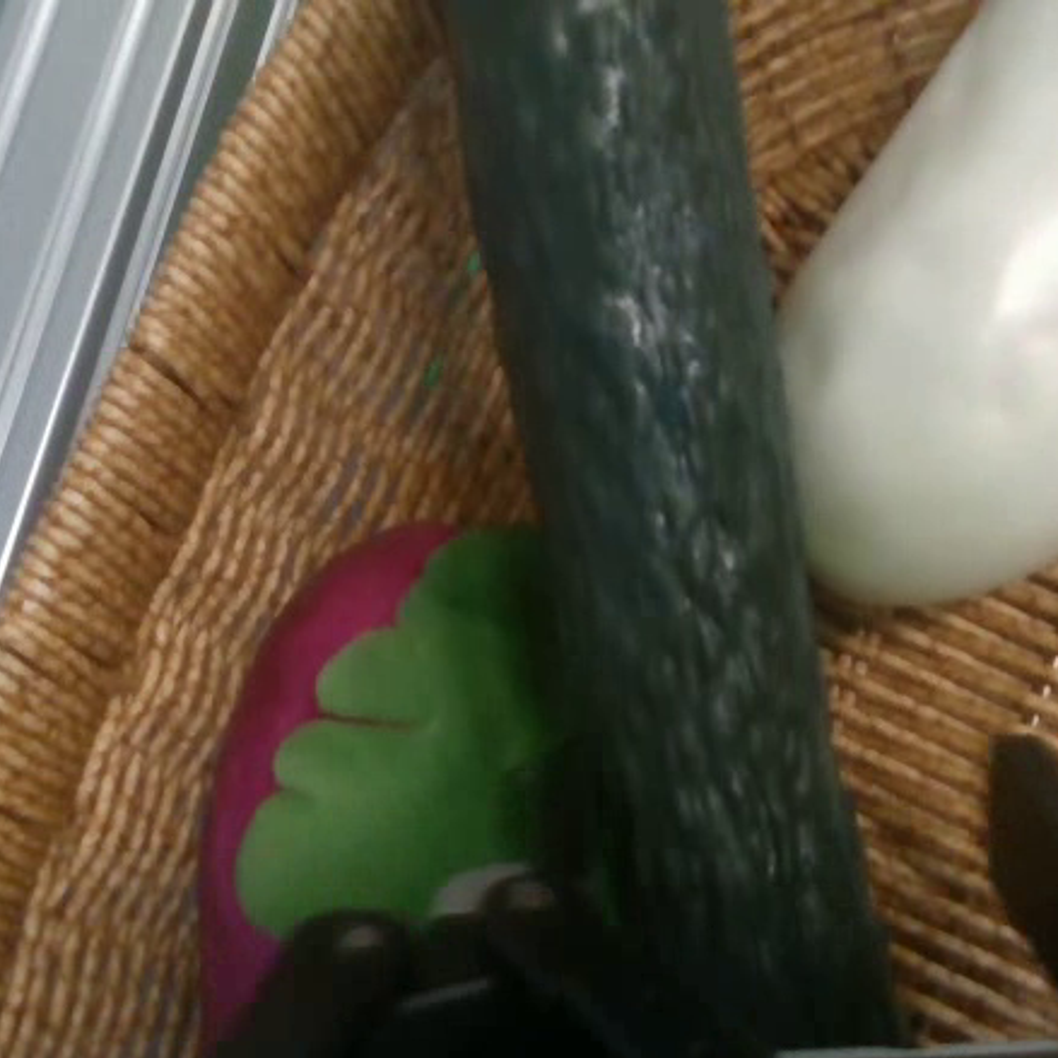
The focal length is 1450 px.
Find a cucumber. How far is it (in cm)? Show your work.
Pixel: (603, 133)
Edges: (549, 542), (794, 500)
Size in the image = sqrt((794 - 549)^2 + (542 - 500)^2) = 249 px
Physical size: about 3.3 cm
Depth = focal length * physical size / size in the image = 1450 * 3.3 / 249 = 19.2 cm
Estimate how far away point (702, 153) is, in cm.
18.5
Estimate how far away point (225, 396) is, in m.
0.224
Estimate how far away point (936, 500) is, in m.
0.202
